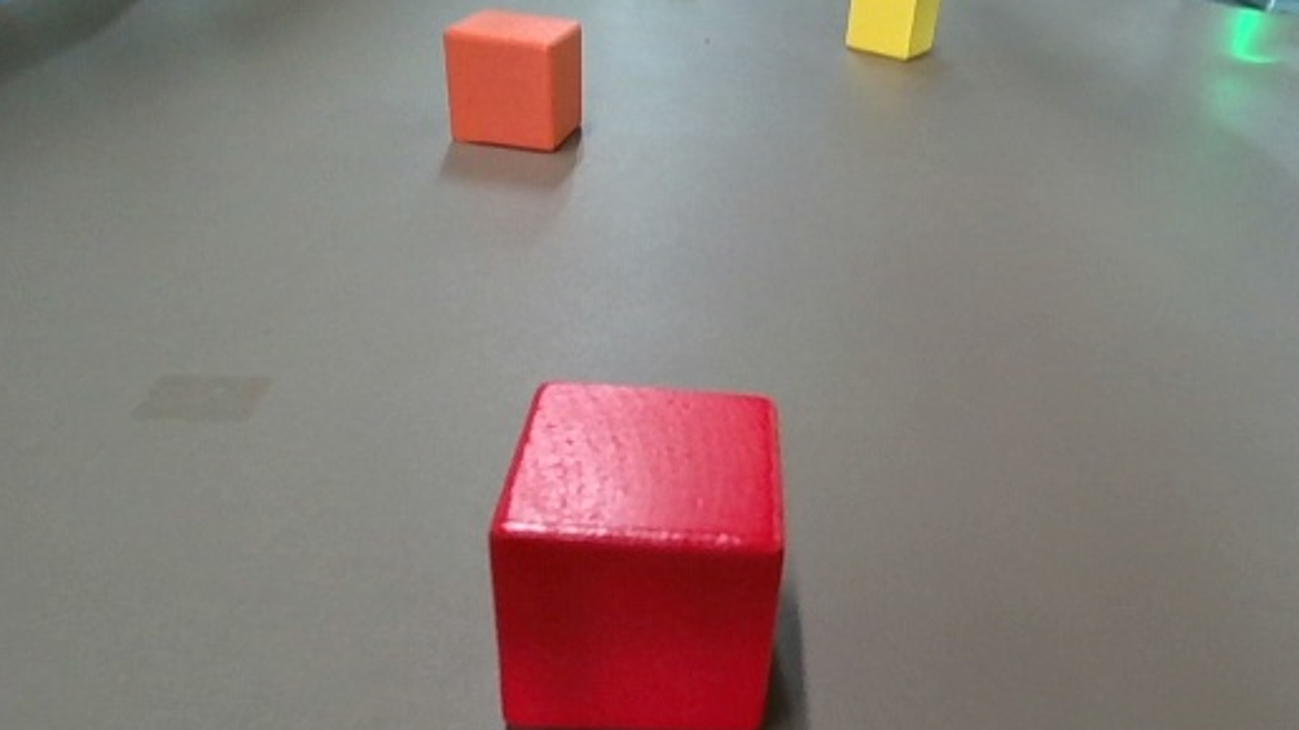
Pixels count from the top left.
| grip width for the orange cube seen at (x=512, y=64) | 59 mm |
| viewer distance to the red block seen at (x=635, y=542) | 165 mm |
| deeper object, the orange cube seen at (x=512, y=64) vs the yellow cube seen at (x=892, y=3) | the yellow cube |
